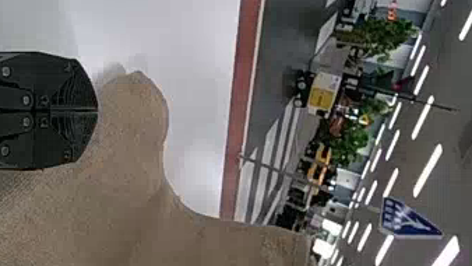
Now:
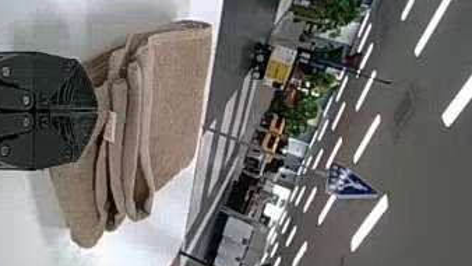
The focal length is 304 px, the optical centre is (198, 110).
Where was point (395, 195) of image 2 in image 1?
[470, 236]
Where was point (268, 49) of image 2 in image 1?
[310, 76]
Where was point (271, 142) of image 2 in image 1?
[317, 172]
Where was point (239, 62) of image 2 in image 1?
[280, 90]
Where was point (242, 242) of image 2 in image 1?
out of view
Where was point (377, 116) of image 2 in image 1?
[438, 146]
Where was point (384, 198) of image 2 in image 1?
[454, 240]
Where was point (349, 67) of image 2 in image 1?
[402, 93]
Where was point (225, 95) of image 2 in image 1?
[265, 125]
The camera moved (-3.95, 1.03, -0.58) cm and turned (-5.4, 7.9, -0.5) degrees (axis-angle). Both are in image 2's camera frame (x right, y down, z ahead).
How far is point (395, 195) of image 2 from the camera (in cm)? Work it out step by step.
Same point in image 1: (470, 236)
Lens distortion: small
With the camera's turn undone = (470, 236) rotated by (5.4, -7.9, 0.5) degrees = (395, 195)
Parallax in x = 395 - 395 = 0 px, too small to triangulate
Estimated depth ≈ 430.3 cm
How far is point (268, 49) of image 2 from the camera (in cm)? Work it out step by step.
Same point in image 1: (310, 76)
Lens distortion: small
With the camera's turn undone = (310, 76) rotated by (5.4, -7.9, 0.5) degrees = (266, 49)
Parallax in x = 266 - 268 = -2 px, too small to triangulate
Estimated depth ≈ 583.6 cm
